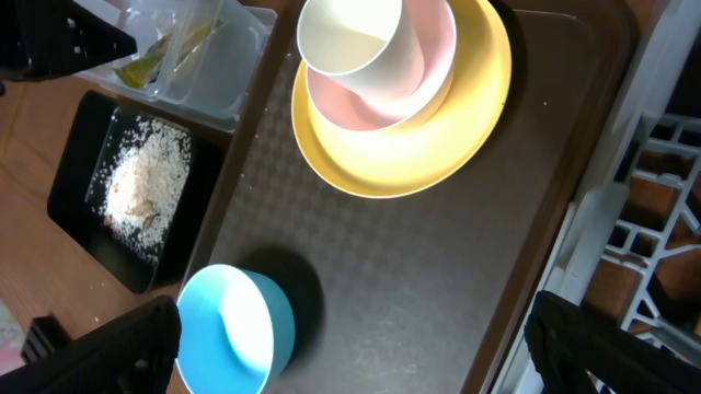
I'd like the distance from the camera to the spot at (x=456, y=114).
around 27.1 centimetres

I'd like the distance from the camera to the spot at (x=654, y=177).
around 20.2 centimetres

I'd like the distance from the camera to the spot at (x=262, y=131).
around 36.9 centimetres

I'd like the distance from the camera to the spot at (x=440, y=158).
around 27.2 centimetres

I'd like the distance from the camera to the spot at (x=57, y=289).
around 53.6 centimetres

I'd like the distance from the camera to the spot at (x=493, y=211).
around 25.3 centimetres

